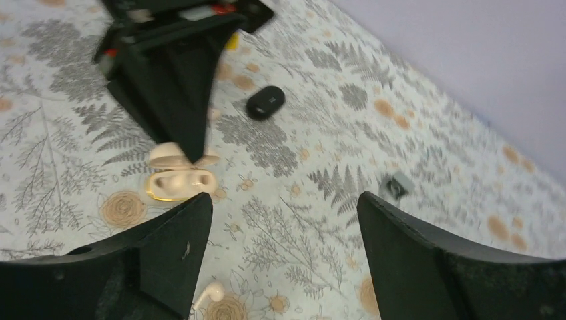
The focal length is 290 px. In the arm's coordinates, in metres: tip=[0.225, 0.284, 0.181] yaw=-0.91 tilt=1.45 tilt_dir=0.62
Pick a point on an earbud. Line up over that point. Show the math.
Earbud: at (215, 291)
Going straight down, the gripper lands at: (230, 270)
Error right in the image ~ -0.012 m
Error up in the image ~ -0.021 m
Image right, in the arm's axes = (cos(yaw), sin(yaw)) = (cos(-0.91), sin(-0.91)) = (0.614, -0.790)
Image up, in the arm's axes = (-sin(yaw), cos(yaw)) = (0.790, 0.614)
Move = error right * image right + error up * image up = -0.012 * (0.614, -0.790) + (-0.021) * (0.790, 0.614) = (-0.024, -0.003) m
Goal = tip + move = (0.225, 0.284) + (-0.024, -0.003) = (0.201, 0.281) m
Distance to move = sqrt((-0.024)**2 + (-0.003)**2) = 0.024 m
Lined up before moving (within 0.02 m)? 0.024 >= 0.02, so no
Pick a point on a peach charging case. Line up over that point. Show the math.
Peach charging case: at (173, 185)
Going straight down, the gripper lands at: (230, 270)
Error right in the image ~ -0.061 m
Error up in the image ~ 0.032 m
Image right, in the arm's axes = (cos(yaw), sin(yaw)) = (cos(-0.91), sin(-0.91)) = (0.614, -0.790)
Image up, in the arm's axes = (-sin(yaw), cos(yaw)) = (0.790, 0.614)
Move = error right * image right + error up * image up = -0.061 * (0.614, -0.790) + 0.032 * (0.790, 0.614) = (-0.012, 0.068) m
Goal = tip + move = (0.225, 0.284) + (-0.012, 0.068) = (0.213, 0.352) m
Distance to move = sqrt((-0.012)**2 + 0.068**2) = 0.069 m
Lined up before moving (within 0.02 m)? 0.069 >= 0.02, so no
